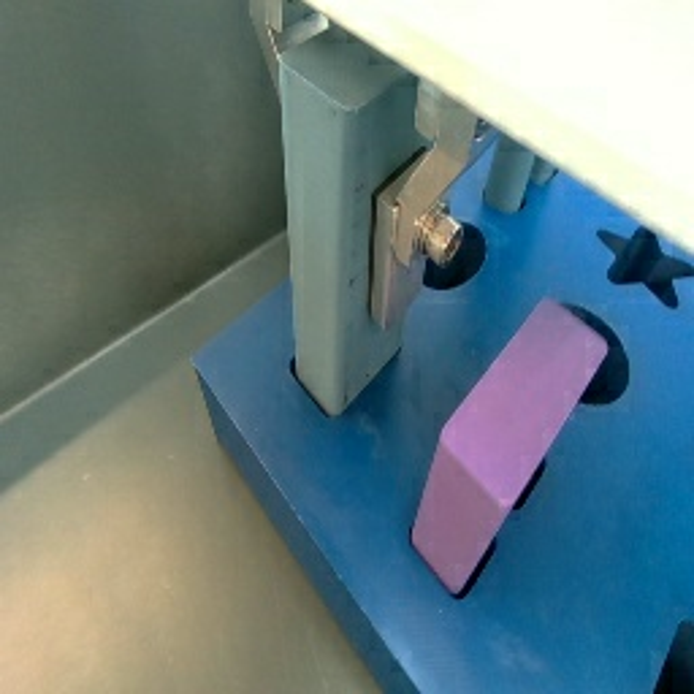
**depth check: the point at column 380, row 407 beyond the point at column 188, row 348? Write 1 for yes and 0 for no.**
0

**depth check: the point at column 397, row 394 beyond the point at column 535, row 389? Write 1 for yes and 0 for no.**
1

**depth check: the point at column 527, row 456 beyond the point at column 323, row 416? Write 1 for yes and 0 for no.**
0

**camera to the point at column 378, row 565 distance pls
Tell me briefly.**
The depth is 138 mm.

